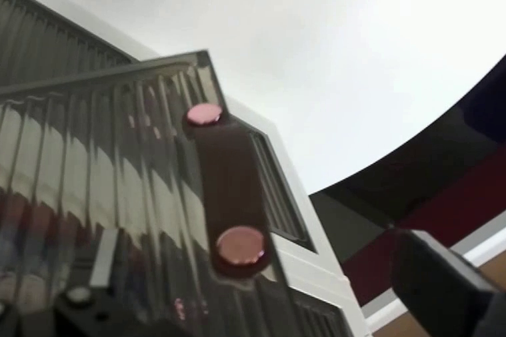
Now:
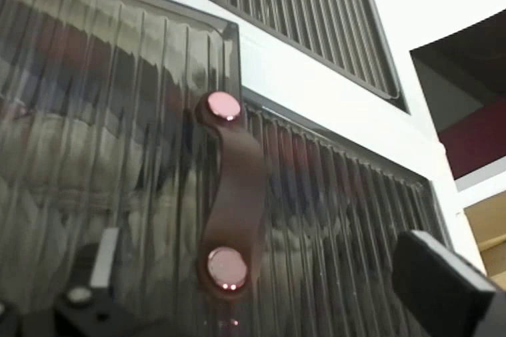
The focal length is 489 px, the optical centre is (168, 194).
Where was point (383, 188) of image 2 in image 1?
[304, 320]
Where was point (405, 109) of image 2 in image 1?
[313, 249]
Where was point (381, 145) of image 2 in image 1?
[298, 282]
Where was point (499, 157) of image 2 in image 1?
hidden
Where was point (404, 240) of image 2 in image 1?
on the gripper
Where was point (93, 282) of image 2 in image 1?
on the gripper
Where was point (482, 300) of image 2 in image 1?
on the gripper
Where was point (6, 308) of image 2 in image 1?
on the gripper
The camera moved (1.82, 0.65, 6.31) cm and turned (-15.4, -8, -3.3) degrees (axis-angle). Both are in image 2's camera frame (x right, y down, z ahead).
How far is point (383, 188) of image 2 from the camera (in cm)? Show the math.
Same point in image 1: (304, 320)
Lens distortion: small
Without the rotation = (304, 320) rotated by (15.4, 8, 3.3) degrees = (371, 198)
Shift in x = 371 - 383 = -12 px
Pixels from centre = 371 - 168 = 203 px
Depth = (focal length * move right - pixels from centre * move ahead) / shift = (489 * 1.82 - 203 * 6.31) / (-12) = (889.98 - 1280.93) / (-12) = -390.95 / (-12) = 32.6 cm
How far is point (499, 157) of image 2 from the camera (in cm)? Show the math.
Same point in image 1: hidden, so can't triangulate
Depth: about 85.3 cm
